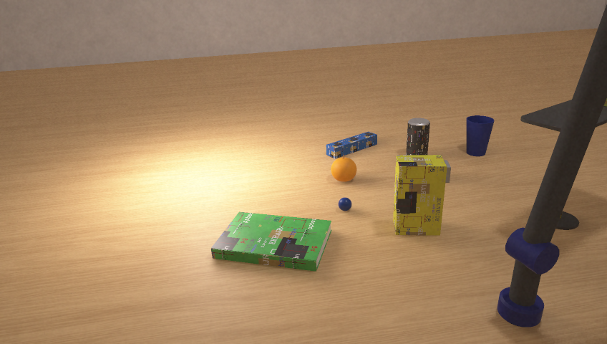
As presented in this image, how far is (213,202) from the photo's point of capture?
117.4 cm

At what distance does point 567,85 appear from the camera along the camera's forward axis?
6.876 feet

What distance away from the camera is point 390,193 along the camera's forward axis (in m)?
1.17

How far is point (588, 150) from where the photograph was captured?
1377 mm

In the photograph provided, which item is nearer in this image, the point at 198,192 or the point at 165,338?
the point at 165,338

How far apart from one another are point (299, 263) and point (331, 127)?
88.3 cm

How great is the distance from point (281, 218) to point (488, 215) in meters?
0.50

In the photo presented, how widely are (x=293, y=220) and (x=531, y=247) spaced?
0.51m

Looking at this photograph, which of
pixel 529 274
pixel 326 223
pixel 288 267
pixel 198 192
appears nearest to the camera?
pixel 529 274

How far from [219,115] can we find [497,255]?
52.12 inches

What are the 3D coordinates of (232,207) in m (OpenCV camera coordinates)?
(-0.187, 0.093, 1.144)

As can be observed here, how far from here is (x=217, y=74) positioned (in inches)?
106.64

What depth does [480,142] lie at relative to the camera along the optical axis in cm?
134.9

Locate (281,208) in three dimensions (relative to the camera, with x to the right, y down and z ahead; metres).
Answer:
(-0.056, 0.093, 1.129)

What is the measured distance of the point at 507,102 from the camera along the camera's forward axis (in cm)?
188.4

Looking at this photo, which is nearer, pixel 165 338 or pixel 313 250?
pixel 165 338

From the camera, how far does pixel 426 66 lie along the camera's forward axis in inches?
104.13

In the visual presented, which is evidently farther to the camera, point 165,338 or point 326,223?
point 326,223

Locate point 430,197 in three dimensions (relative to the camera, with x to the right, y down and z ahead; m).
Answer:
(0.275, 0.055, 0.944)

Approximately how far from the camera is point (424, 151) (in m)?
1.35

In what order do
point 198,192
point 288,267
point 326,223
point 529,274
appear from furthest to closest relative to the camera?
point 198,192
point 326,223
point 288,267
point 529,274

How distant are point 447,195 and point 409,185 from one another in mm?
267

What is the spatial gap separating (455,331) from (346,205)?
1.399ft
